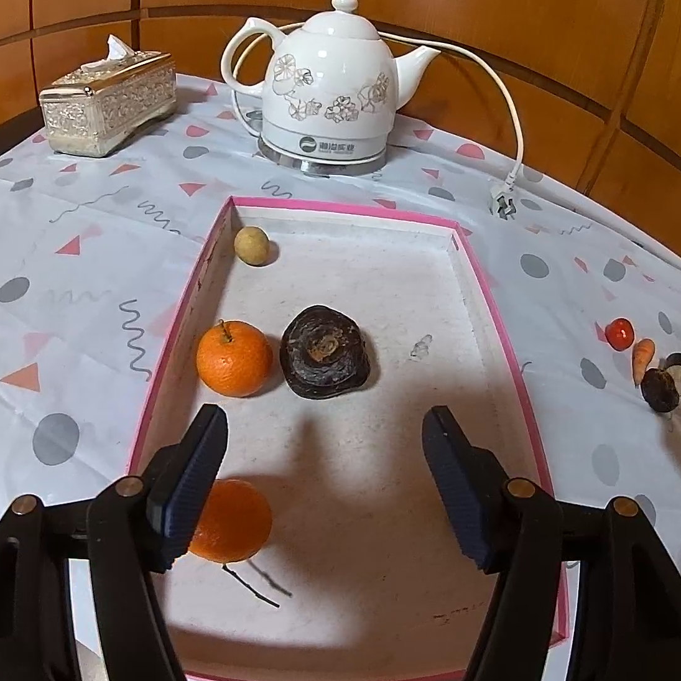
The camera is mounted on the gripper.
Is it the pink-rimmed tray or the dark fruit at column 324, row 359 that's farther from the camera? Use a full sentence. Between the pink-rimmed tray and the dark fruit at column 324, row 359, the more distant from the lens is the dark fruit.
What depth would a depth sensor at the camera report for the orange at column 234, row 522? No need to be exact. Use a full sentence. The picture puts the orange at column 234, row 522 at a depth of 12 cm.
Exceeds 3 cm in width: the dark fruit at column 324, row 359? yes
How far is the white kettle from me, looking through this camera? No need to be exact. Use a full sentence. The white kettle has a depth from the camera of 32 cm.
